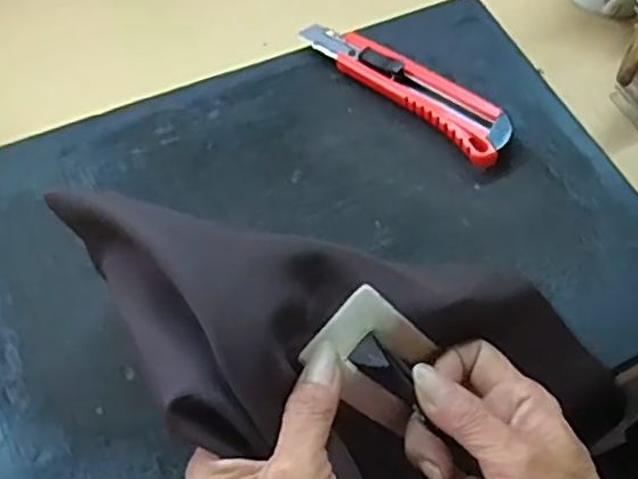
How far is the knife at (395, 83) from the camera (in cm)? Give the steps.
Edge pixels: (308, 26), (497, 158)
True span parallel to the image plane ≈ 14.9 cm
Span in pixels = √((497 - 308)² + (158 - 26)²) = 231 px
Focal length ≈ 650 px
Distance = focal length · true span / span in pixels = 650 · 14.9 / 231 = 41.9 cm
